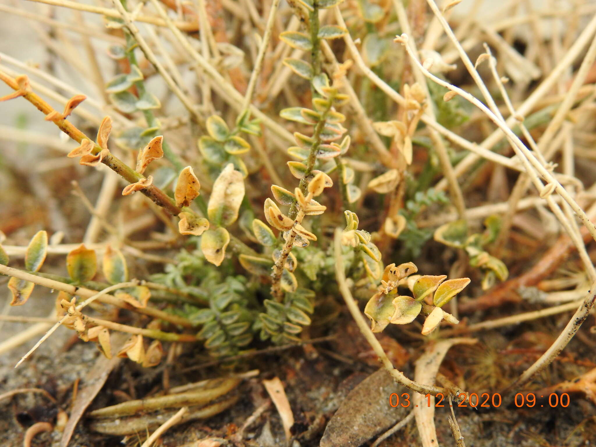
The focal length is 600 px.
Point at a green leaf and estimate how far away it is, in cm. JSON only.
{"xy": [36, 251], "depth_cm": 15.4}
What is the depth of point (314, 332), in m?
0.195
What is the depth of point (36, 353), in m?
0.208
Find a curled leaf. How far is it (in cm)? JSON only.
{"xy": [226, 196], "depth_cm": 15.1}
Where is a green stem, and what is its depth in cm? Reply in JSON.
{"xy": [312, 157], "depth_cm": 14.3}
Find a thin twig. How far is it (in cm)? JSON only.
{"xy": [368, 331], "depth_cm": 15.0}
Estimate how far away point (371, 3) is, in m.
0.191
